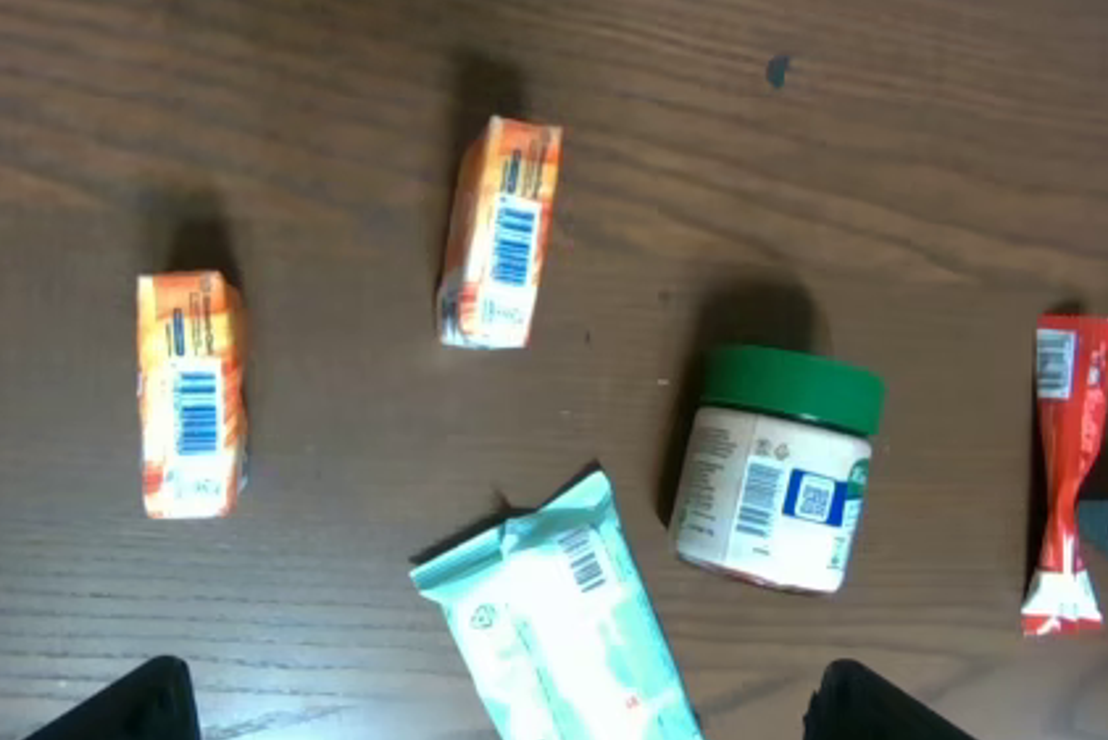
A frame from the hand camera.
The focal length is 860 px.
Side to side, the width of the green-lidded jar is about 6.4 cm.
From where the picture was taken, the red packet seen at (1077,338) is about 39.9 cm away.
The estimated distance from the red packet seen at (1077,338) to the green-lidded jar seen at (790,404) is 19.7 cm.
